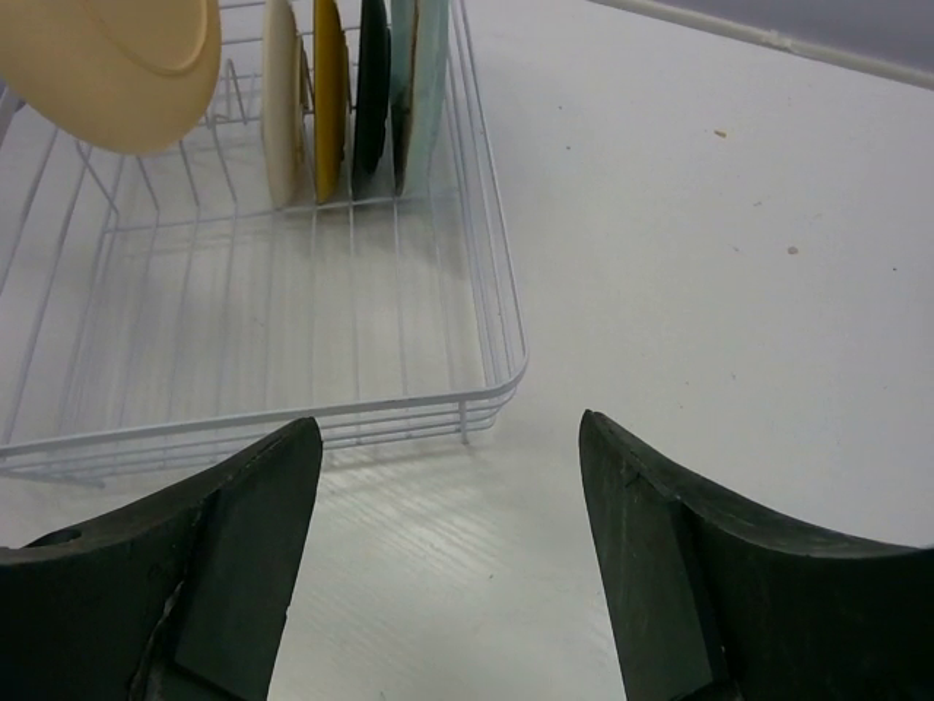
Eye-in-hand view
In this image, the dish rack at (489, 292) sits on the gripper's right.
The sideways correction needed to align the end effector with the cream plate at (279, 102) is 109 mm left.
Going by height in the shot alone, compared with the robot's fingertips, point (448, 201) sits higher.
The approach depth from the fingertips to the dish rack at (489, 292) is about 219 mm.
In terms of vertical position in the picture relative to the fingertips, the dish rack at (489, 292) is further up.
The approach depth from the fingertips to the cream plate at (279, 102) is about 260 mm.
